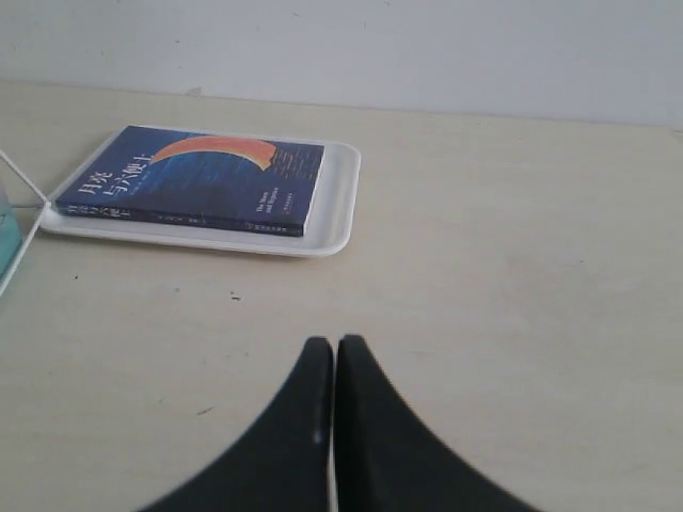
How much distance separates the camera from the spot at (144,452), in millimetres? ~287 mm
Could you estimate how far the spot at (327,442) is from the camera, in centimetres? ~7.8 cm
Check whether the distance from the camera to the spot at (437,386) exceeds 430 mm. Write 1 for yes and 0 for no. 0
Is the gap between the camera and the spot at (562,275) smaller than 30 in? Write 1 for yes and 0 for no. 1
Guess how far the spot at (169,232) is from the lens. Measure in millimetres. ~437 mm
